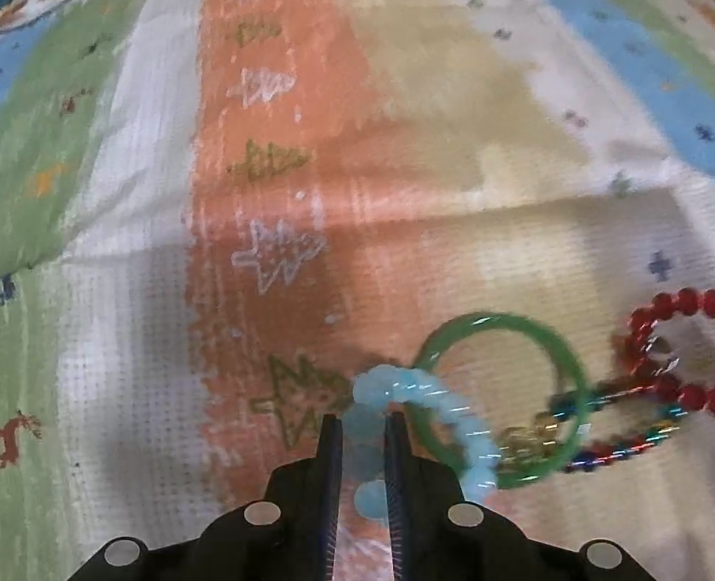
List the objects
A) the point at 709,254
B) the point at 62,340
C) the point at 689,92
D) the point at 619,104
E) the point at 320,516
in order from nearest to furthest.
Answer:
the point at 320,516 < the point at 62,340 < the point at 709,254 < the point at 619,104 < the point at 689,92

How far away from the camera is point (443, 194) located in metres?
0.220

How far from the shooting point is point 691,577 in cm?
12.9

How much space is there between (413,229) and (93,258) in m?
0.157

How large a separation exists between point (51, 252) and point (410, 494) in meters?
0.216

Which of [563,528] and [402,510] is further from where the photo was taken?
[563,528]

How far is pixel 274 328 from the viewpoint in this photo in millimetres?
185

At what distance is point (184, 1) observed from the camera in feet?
1.075

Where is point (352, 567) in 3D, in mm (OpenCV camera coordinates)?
(-2, 97, 138)

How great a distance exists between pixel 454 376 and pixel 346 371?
4.4 cm

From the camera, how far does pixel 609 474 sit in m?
0.157

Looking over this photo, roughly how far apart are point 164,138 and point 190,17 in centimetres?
16.0

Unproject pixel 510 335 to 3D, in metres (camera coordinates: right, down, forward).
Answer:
(0.066, 0.019, 0.186)

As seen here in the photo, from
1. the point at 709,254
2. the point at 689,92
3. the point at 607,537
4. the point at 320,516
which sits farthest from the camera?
the point at 689,92

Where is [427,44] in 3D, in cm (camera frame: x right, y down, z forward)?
(5.0, -17.9, 29.1)

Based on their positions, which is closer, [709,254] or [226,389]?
[226,389]

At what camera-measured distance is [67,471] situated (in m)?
0.147

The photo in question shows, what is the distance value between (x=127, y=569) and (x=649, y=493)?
19.4cm

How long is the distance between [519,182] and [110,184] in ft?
0.734

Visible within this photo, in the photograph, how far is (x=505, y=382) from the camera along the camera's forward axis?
0.177 m

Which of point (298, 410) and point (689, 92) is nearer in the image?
point (298, 410)

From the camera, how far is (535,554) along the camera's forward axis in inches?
2.44

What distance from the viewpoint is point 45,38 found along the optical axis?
0.328m
